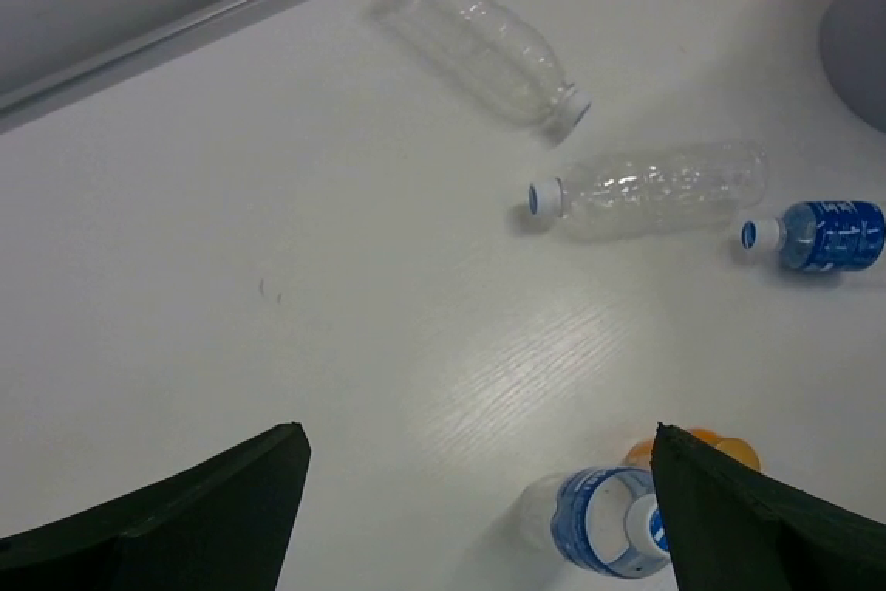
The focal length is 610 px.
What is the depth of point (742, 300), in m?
0.558
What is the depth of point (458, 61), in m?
0.556
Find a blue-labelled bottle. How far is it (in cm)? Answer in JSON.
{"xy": [820, 235], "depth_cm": 51.6}
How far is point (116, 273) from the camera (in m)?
0.468
